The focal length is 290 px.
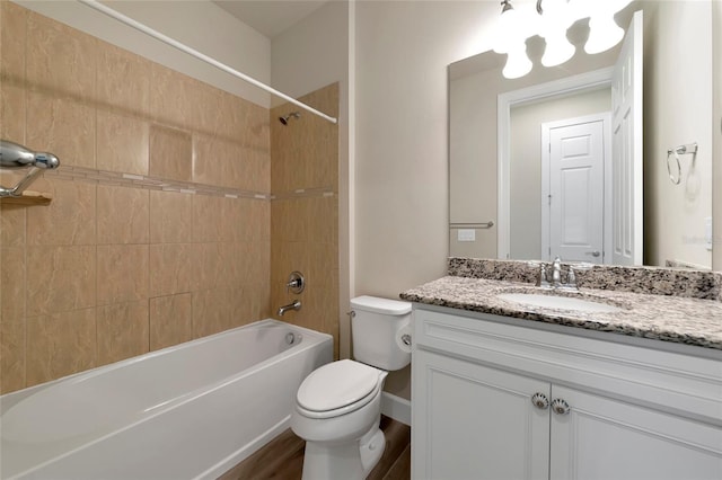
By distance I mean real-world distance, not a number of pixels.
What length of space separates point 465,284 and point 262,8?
2.23 m

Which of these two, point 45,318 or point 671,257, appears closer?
point 671,257

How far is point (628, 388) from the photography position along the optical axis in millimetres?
708

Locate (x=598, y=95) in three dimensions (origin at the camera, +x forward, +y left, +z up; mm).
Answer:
(1189, -969, 591)

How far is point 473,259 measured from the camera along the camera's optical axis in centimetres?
147

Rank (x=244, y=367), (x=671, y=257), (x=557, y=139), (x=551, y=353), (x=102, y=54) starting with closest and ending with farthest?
1. (x=551, y=353)
2. (x=671, y=257)
3. (x=557, y=139)
4. (x=102, y=54)
5. (x=244, y=367)

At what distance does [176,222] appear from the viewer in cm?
181

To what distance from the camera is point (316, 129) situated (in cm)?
202

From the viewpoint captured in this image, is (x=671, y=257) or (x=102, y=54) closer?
(x=671, y=257)

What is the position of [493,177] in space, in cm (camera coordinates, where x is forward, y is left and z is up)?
(144, -66, 31)

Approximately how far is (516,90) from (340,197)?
110cm

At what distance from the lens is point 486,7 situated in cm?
143

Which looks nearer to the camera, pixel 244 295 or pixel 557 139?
pixel 557 139

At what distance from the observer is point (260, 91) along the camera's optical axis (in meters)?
2.26

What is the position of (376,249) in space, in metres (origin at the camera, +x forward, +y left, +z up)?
(1.84, -0.10, -0.06)

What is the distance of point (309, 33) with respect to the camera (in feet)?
6.81

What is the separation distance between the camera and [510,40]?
132 cm

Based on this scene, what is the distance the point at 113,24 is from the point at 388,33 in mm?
1488

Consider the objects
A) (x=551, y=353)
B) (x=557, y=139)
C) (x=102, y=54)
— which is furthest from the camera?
(x=102, y=54)

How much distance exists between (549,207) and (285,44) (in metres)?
2.17

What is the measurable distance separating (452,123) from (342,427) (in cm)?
151

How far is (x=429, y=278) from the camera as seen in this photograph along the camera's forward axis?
164cm

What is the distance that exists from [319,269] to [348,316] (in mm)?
374
